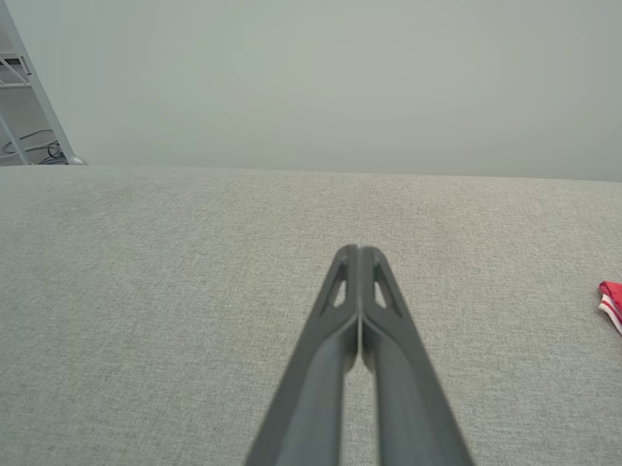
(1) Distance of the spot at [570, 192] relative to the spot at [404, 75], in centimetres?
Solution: about 31 cm
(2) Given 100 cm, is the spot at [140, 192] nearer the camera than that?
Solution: yes
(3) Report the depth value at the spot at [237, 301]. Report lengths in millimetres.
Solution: about 313 mm
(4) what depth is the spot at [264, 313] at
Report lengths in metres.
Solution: about 0.30 m
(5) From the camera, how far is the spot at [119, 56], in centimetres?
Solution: about 70 cm
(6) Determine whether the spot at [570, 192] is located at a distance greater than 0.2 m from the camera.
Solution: yes
